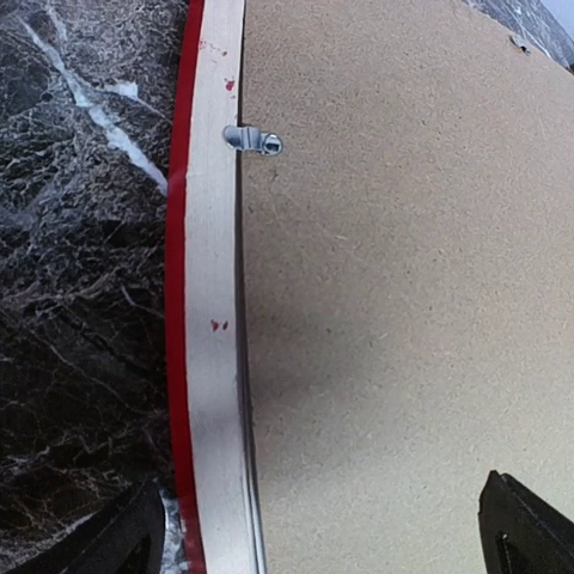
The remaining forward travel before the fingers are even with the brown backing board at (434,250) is 10 cm.
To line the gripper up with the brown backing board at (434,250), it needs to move 5 cm right.
